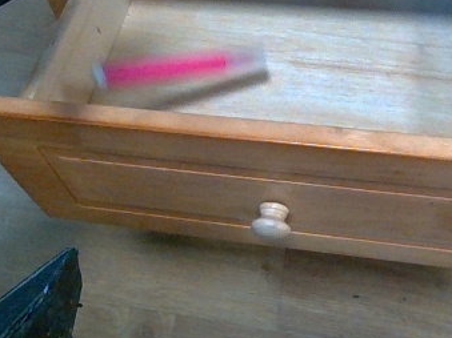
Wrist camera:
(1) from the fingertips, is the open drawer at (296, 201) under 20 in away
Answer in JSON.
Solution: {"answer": true}
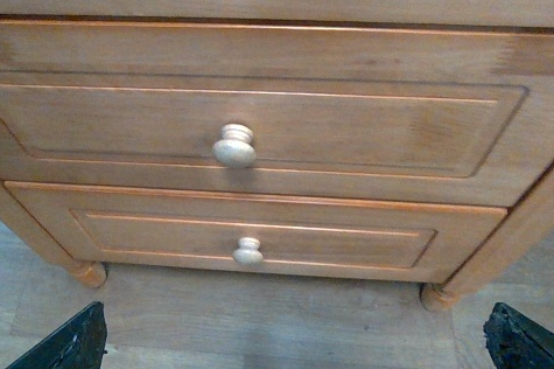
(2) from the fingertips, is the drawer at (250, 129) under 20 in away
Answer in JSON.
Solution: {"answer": true}
